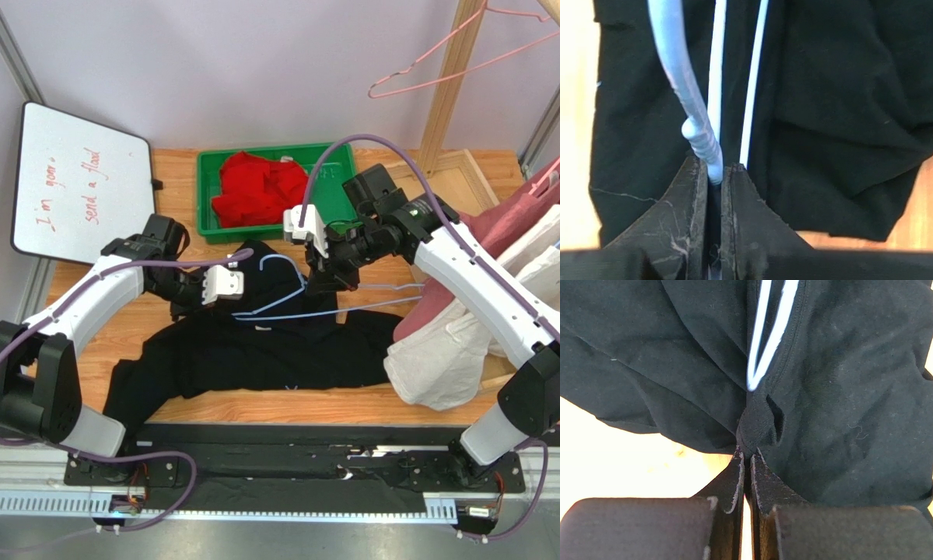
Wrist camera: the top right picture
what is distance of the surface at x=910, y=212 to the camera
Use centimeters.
The depth is 36.3 cm.
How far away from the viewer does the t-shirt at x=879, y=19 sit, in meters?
It's roughly 0.299 m from the lens.
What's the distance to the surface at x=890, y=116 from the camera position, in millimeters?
Somewhere near 284 mm.
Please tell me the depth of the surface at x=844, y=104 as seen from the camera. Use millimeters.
291 mm.
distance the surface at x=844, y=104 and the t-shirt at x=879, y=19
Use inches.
2.3 in
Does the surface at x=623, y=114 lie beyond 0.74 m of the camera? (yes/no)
No
